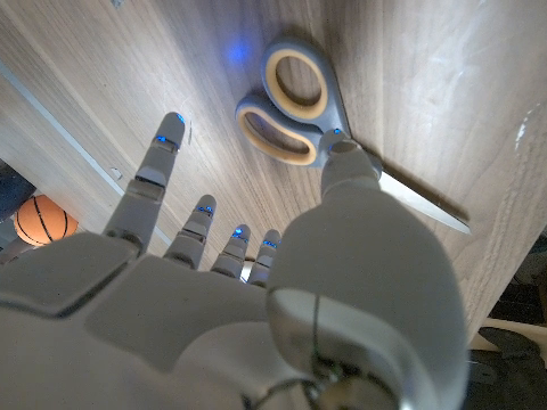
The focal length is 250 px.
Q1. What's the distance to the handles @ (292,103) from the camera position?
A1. 175 mm.

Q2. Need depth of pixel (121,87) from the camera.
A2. 227 mm.

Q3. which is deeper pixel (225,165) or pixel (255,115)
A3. Pixel (225,165).

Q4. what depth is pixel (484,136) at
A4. 155 mm.

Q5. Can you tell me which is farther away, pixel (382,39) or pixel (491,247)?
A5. Pixel (491,247).

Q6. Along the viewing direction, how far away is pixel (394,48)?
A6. 139 mm.

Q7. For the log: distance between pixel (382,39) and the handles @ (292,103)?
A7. 61 mm.

